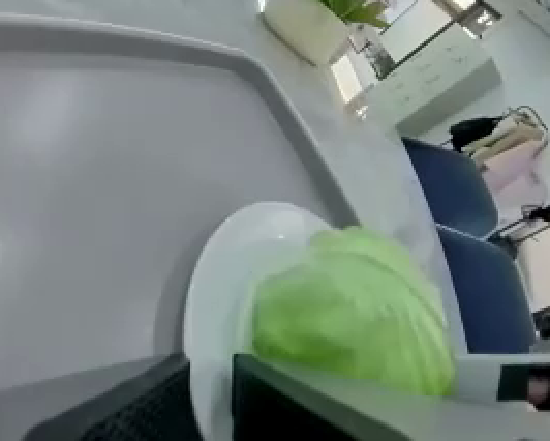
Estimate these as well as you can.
[request] Where in the image can you see a plate? If it isn't there, say 'unknown'.
[reply] (222,303)
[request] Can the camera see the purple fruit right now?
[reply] no
[request] Work out how far point (71,92) is from the camera's viewpoint. Report lengths in millimeters. Just the number.
[reply] 120
[request] Estimate how far from the lens point (58,195) is. Report lengths in millimeters. Just the number.
[reply] 100
